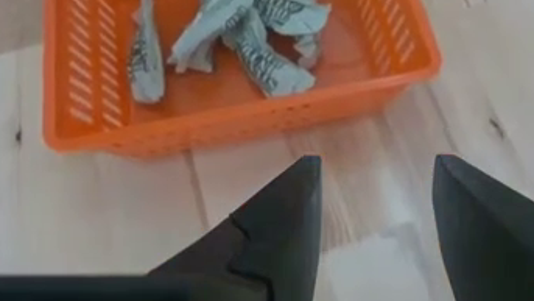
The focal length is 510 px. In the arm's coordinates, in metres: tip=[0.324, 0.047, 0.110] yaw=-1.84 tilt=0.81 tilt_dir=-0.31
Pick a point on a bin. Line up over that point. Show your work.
Bin: at (238, 122)
Where the gripper would land: (342, 253)
Gap right in the image ≈ -0.043 m
Gap up in the image ≈ 0.044 m
Image right, in the arm's axes = (cos(yaw), sin(yaw)) = (cos(-1.84), sin(-1.84)) = (-0.266, -0.964)
Image up, in the arm's axes = (-sin(yaw), cos(yaw)) = (0.964, -0.266)
Move = gap right × image right + gap up × image up = -0.043 × (-0.266, -0.964) + 0.044 × (0.964, -0.266) = (0.054, 0.030) m
Target = tip + move = (0.324, 0.047) + (0.054, 0.030) = (0.378, 0.077) m
Distance to move = √(0.054² + 0.030²) = 0.062 m
Lined up before the move (within 0.02 m)? 0.062 ≥ 0.02, so no
